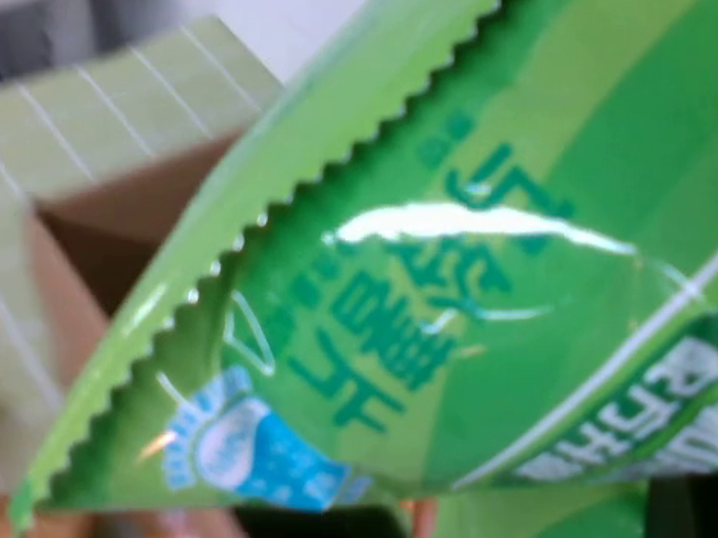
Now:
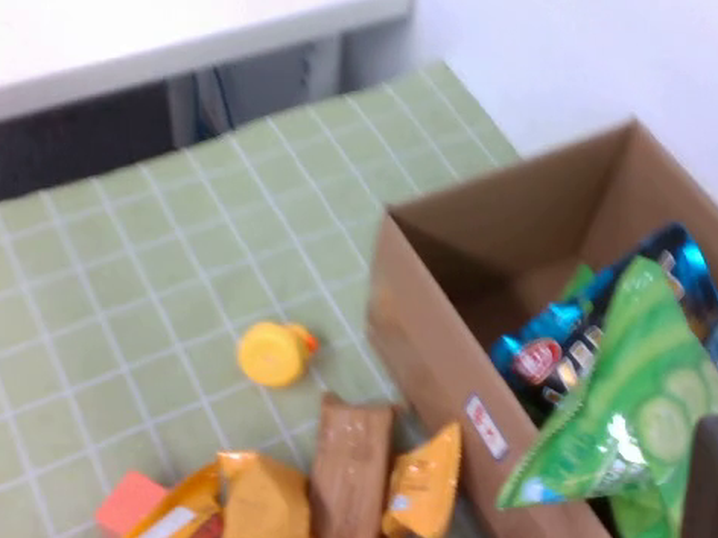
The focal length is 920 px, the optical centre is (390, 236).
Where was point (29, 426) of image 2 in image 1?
out of view
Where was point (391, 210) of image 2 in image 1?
[44, 211]
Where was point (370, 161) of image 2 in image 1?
[103, 152]
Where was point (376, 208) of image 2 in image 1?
hidden
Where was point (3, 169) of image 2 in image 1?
out of view
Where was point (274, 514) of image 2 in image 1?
out of view
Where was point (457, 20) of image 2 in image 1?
out of view
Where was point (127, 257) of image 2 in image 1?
out of view
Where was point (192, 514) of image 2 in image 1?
out of view
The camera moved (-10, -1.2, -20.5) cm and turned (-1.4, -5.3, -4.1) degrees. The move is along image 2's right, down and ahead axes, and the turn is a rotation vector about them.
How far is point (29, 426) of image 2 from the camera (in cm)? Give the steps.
Same point in image 1: out of view, so can't triangulate
Depth by eye ~ 62.0 cm
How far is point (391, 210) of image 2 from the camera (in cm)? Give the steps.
Same point in image 1: (44, 211)
Lens distortion: small
With the camera's turn undone = (44, 211) rotated by (1.4, 5.3, 4.1) degrees = (141, 169)
Parallax in x = 141 - 391 = -250 px
Pixels from centre = 141 - 390 = -249 px
Depth = (focal length * move right - pixels from centre * move ahead) / parallax = (920 * (-10) - (-249) * (-20.5)) / (-250) = (-9200 - 5104.5) / (-250) = -14304.5 / (-250) = 57.2 cm
